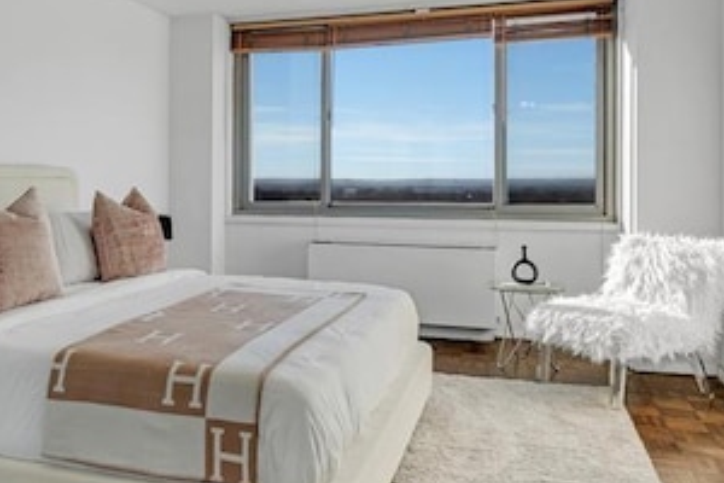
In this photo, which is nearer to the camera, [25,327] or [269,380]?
[269,380]

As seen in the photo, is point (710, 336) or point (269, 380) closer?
point (269, 380)

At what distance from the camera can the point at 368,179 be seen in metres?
6.05

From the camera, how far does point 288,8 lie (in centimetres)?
559

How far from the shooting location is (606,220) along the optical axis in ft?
17.9

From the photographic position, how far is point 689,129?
4688 millimetres

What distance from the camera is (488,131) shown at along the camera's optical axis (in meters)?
5.76

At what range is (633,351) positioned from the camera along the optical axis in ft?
12.8

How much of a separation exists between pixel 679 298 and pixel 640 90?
4.38 ft

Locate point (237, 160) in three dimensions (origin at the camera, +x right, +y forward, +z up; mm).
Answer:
(-1097, 6204, 713)

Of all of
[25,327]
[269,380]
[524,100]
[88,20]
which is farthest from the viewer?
[524,100]

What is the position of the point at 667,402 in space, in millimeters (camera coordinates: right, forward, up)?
(1576, 4210, -822)

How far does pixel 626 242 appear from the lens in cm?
457

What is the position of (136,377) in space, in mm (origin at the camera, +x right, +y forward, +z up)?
(-679, 2144, -402)

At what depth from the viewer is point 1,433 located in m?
2.22

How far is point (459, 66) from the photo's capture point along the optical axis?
5777 millimetres

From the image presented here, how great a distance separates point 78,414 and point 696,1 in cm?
425

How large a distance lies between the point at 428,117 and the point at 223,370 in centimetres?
412

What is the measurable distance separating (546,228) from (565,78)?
114 centimetres

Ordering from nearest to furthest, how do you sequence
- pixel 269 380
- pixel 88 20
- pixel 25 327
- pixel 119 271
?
pixel 269 380, pixel 25 327, pixel 119 271, pixel 88 20

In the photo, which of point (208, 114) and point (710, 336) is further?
point (208, 114)

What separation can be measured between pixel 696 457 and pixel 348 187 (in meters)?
3.37

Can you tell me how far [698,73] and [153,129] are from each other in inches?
149
